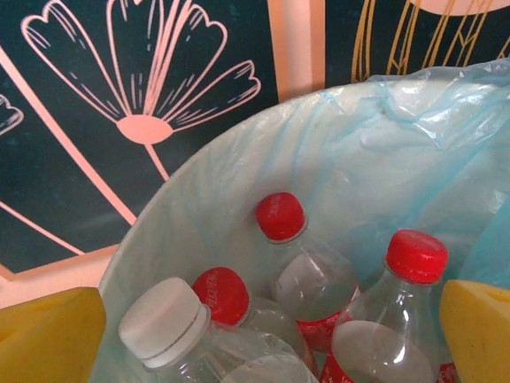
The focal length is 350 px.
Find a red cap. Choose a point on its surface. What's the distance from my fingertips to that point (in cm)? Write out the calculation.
Where the fingertips would meet: at (269, 303), depth ≈ 9.3 cm
Red cap: at (416, 256), depth ≈ 17.0 cm
Forward = object depth − fingertip depth = 17.0 − 9.3 = 7.7 cm
Right of the fingertips ≈ 7.4 cm
Down from the fingertips ≈ 0.6 cm
Distance = √(forward² + right² + down²) = √(7.7² + 7.4² + 0.6²) = 10.7 cm
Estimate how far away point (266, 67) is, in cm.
28.0
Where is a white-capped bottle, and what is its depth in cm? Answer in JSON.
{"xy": [168, 330], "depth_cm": 12.9}
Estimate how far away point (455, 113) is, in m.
0.199
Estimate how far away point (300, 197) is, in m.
0.235
